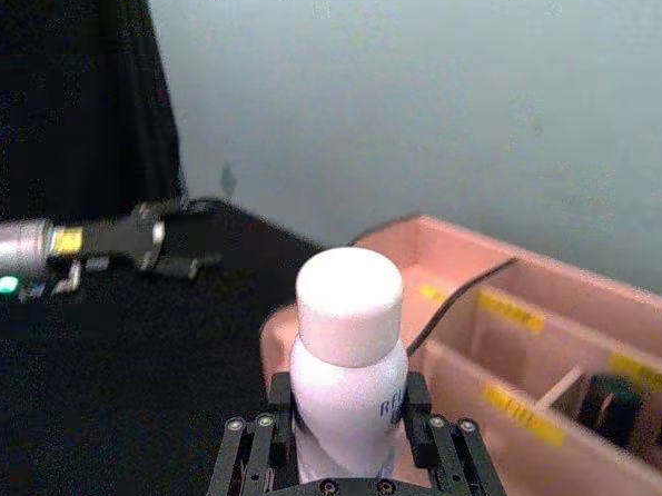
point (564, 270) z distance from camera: 32.6 cm
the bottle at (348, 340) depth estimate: 12.4 cm
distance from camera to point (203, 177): 96.9 cm
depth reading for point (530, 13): 36.7 cm
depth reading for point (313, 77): 59.8 cm
